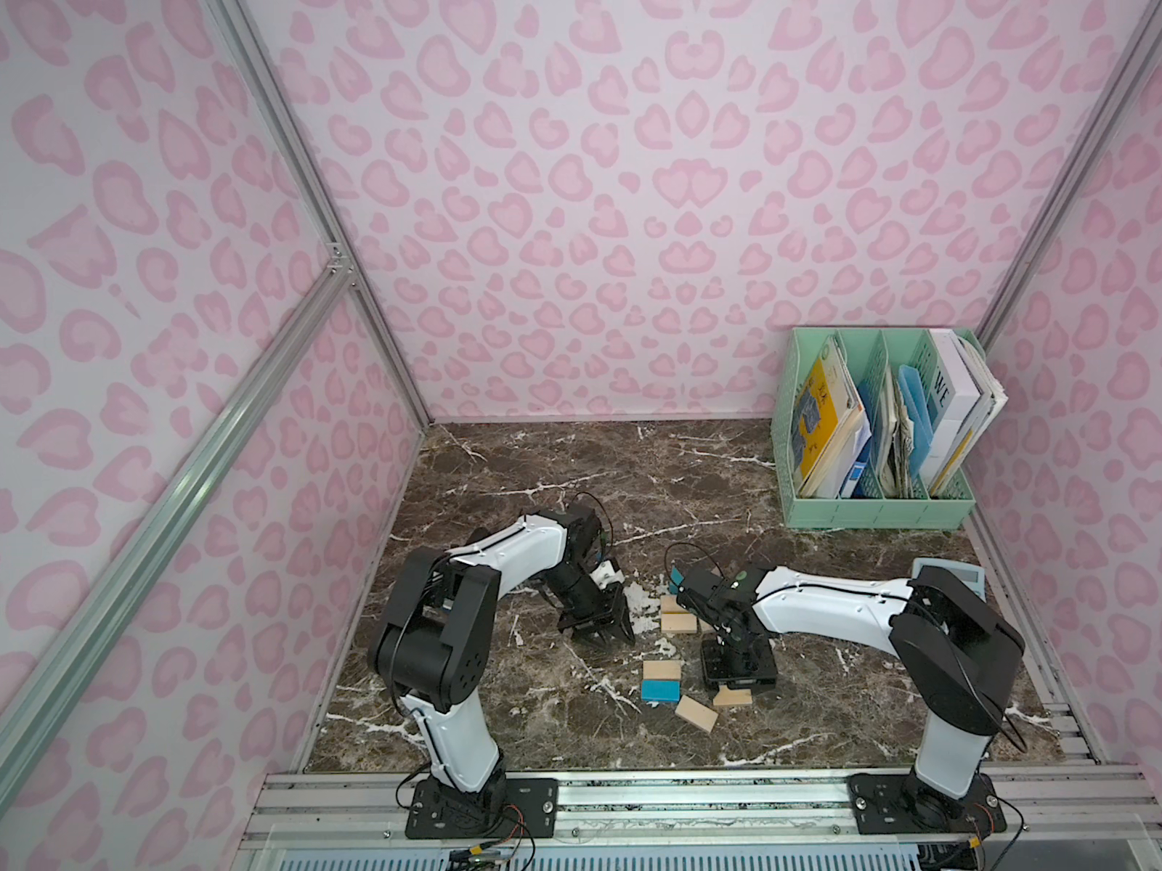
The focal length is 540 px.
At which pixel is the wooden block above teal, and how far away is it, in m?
(653, 670), 0.868 m
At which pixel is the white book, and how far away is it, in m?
(964, 398), 0.901 m
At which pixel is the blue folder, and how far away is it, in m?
(917, 407), 0.904 m
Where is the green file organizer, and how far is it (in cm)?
(880, 426), 94.0 cm
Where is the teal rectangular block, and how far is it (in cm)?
(651, 689), 85.5 cm
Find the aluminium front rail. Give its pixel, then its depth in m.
(1052, 811), 0.745 m
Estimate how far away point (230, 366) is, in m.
0.731
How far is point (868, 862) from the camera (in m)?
0.712
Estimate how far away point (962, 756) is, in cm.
56.9
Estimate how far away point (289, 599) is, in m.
0.846
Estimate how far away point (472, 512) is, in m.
1.083
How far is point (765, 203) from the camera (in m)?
0.921
